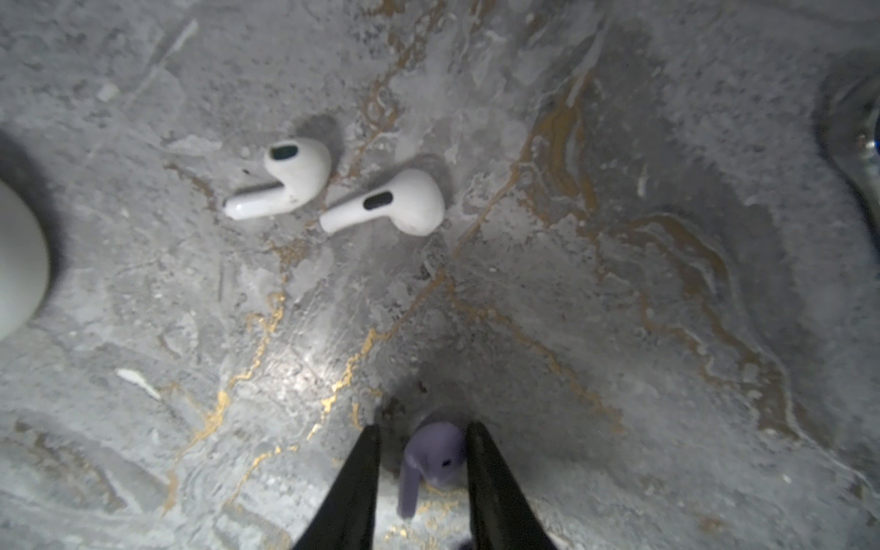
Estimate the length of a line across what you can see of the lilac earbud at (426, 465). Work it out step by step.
Physical size: about 3.0 cm
Endpoints: (397, 507), (455, 425)
Apparent size = sqrt((455 - 397)^2 + (507 - 425)^2) = 100 px
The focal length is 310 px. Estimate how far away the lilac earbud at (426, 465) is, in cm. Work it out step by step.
Depth = focal length * physical size / apparent size = 310 * 3.0 / 100 = 9.3 cm
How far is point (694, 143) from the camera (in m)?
0.085
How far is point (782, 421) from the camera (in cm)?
9.6
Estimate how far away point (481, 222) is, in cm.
8.8
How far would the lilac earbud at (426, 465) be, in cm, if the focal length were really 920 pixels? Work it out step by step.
Depth = focal length * physical size / apparent size = 920 * 3.0 / 100 = 27.6 cm
